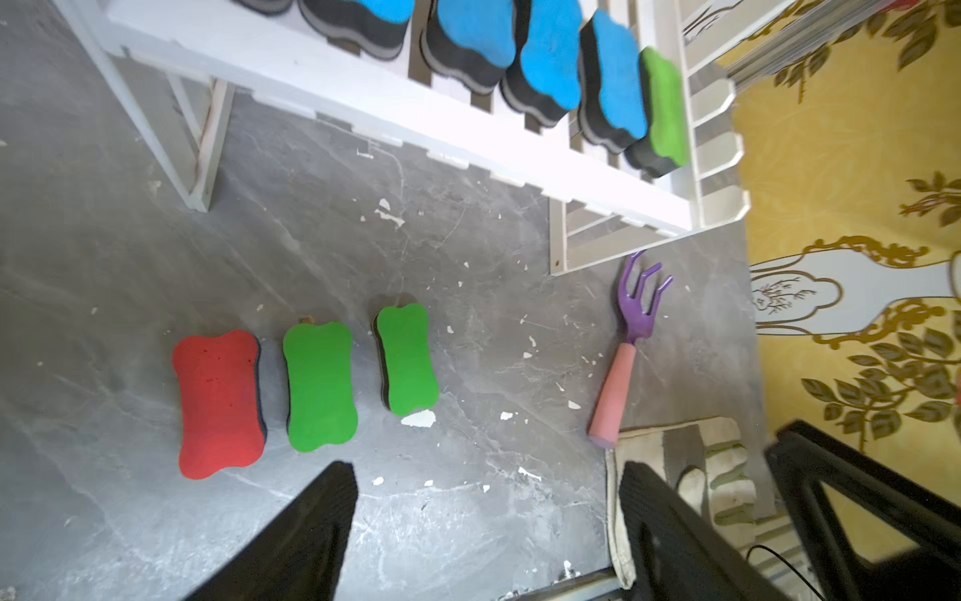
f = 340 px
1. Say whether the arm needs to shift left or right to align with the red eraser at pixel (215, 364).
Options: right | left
left
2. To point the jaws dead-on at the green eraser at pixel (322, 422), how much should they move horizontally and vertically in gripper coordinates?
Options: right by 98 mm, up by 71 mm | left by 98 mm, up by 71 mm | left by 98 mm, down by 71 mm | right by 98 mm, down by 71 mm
left by 98 mm, down by 71 mm
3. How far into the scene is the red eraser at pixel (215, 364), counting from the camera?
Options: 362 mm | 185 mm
185 mm
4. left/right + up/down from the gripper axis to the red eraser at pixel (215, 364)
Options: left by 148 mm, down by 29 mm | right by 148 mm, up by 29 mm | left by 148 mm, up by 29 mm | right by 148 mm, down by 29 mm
left by 148 mm, down by 29 mm
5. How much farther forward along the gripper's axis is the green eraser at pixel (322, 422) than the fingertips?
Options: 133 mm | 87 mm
87 mm
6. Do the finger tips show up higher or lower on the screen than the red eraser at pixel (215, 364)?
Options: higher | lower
lower
